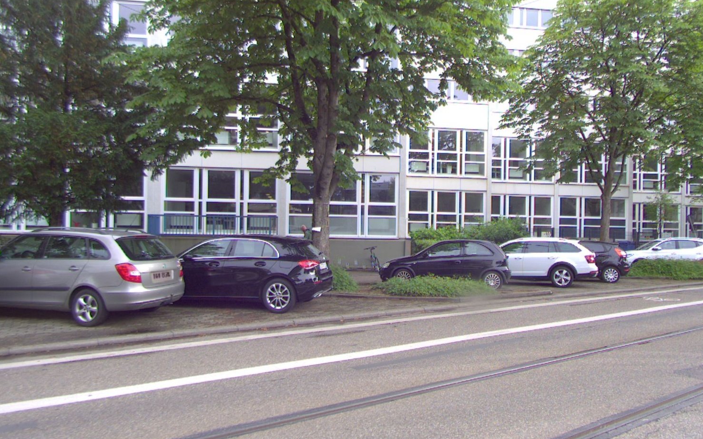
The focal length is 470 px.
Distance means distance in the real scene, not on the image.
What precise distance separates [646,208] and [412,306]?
31301mm

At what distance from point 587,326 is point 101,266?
781 centimetres

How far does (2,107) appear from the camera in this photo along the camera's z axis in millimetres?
12287

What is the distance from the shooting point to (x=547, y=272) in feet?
48.4

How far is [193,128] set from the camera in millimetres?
12766

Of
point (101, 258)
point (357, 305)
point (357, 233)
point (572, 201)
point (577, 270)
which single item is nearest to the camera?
point (101, 258)

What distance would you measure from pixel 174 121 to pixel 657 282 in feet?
51.3

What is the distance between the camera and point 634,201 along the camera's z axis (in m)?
37.1

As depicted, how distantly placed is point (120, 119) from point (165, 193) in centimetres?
972

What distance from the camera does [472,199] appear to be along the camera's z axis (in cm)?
3174

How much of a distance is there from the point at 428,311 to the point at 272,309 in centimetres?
301

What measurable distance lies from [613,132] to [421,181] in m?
12.4

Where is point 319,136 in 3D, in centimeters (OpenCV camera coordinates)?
(-83, -207, 1219)

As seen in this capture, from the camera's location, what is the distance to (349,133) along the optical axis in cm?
1221

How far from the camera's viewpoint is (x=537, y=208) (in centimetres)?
3374

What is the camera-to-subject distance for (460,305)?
32.8 feet

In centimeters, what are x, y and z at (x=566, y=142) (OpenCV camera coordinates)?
(806, -276, 1756)

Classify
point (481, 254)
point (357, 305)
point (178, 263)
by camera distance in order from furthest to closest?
point (481, 254), point (357, 305), point (178, 263)

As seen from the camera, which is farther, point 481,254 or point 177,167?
point 177,167

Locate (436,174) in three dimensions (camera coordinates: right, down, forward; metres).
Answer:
(5.35, -2.71, 29.33)

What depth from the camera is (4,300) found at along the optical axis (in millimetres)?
7842

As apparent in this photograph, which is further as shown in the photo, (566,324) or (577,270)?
(577,270)

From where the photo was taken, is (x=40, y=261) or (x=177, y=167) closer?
(x=40, y=261)
